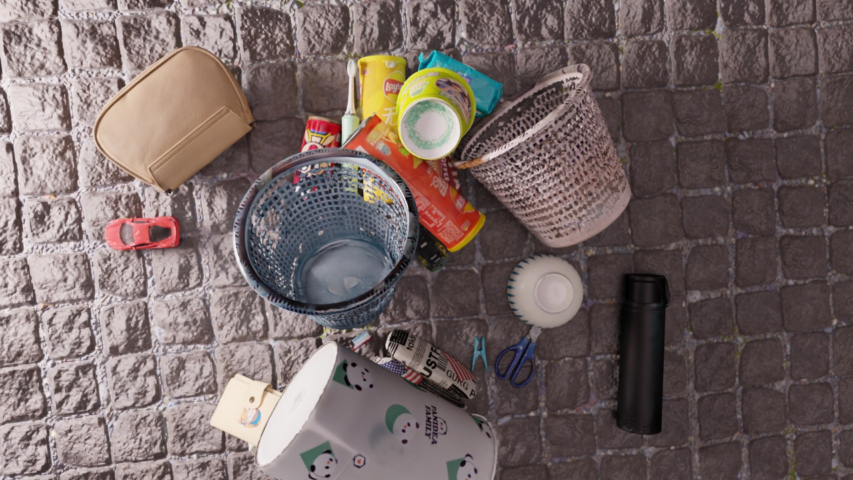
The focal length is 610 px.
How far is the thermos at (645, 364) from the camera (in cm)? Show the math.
Edges: (646, 273), (636, 433)
True size across the view ~ 25.3 cm
Size in the image = sqrt((646 - 636)**2 + (433 - 273)**2) = 160 px
Distance from the camera = focal length * true size / size in the image = 610 * 25.3 / 160 = 96.5 cm
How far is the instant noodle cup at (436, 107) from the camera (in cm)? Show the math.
Edges: (435, 67), (435, 159)
True size across the view ~ 12.2 cm
Size in the image = 159 - 67 = 92 px
Distance from the camera = focal length * true size / size in the image = 610 * 12.2 / 92 = 80.9 cm
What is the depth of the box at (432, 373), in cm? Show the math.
Edges: (385, 342), (475, 395)
True size across the view ~ 16.1 cm
Size in the image = sqrt((475 - 385)**2 + (395 - 342)**2) = 104 px
Distance from the camera = focal length * true size / size in the image = 610 * 16.1 / 104 = 94.4 cm
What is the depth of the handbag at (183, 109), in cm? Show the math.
Edges: (116, 165), (232, 72)
True size across the view ~ 21.0 cm
Size in the image = sqrt((232 - 116)**2 + (165 - 72)**2) = 149 px
Distance from the camera = focal length * true size / size in the image = 610 * 21.0 / 149 = 86.0 cm
